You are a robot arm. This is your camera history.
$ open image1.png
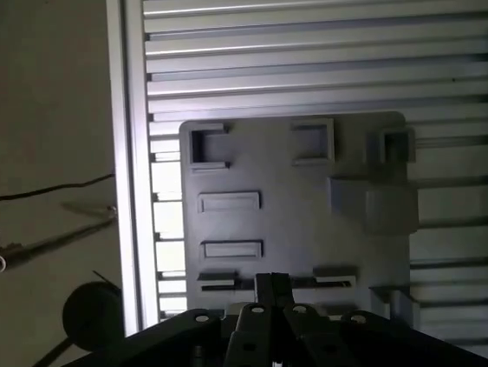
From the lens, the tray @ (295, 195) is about 329 millimeters away.
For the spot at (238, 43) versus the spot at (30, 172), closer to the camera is the spot at (238, 43).
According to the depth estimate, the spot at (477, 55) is 325 millimeters from the camera.
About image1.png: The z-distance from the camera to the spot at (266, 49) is 333 millimeters.
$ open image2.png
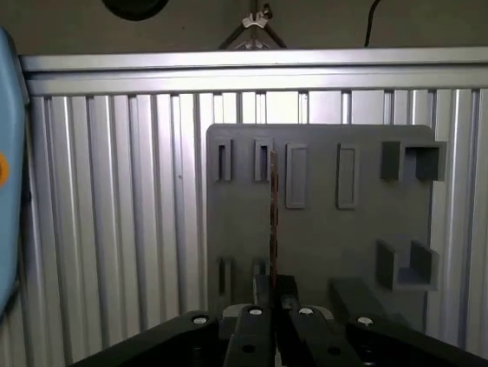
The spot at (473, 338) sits 337 millimeters from the camera.
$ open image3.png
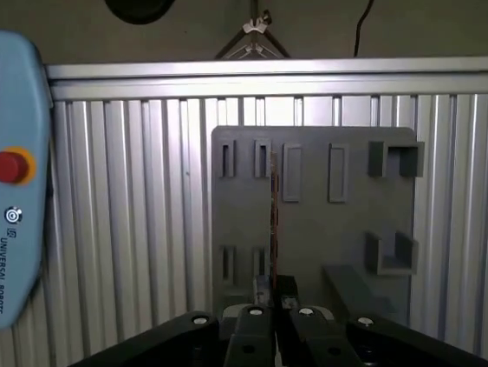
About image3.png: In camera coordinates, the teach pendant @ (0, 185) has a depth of 327 millimeters.
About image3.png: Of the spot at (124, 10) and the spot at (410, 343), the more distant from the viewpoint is the spot at (124, 10).
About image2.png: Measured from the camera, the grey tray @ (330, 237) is 319 millimeters away.
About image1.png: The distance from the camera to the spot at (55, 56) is 1144 millimeters.
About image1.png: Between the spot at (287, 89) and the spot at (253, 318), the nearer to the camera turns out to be the spot at (253, 318).
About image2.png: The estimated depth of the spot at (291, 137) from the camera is 307 millimeters.
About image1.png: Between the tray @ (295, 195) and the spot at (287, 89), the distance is 103 millimeters.
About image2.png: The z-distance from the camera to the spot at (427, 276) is 291 millimeters.
